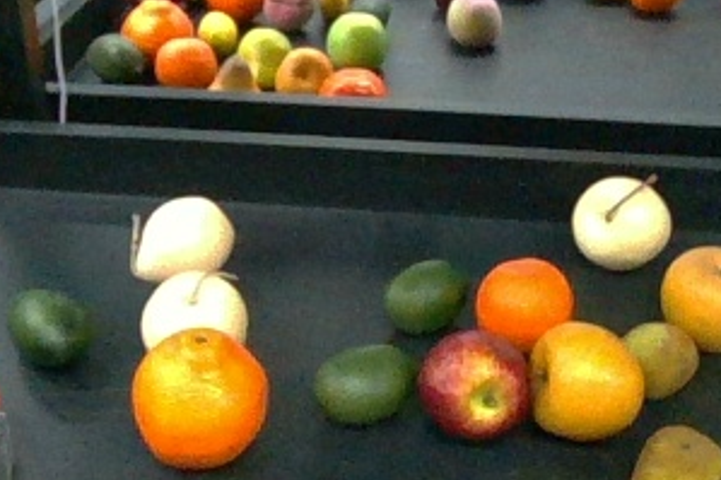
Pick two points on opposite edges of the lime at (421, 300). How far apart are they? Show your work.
Real size ≈ 7.2 cm
Edges: (396, 326), (454, 268)
Size in pixels = sqrt((454 - 396)^2 + (326 - 268)^2) = 82 px
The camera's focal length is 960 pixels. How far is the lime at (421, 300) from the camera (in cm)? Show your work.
Depth = focal length * real size / size in pixels = 960 * 7.2 / 82 = 84.3 cm
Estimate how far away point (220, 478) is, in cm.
68.1
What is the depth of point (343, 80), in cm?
117.9
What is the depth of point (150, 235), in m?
0.870
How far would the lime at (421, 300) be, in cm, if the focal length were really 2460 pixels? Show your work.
Depth = focal length * real size / size in pixels = 2460 * 7.2 / 82 = 216.0 cm
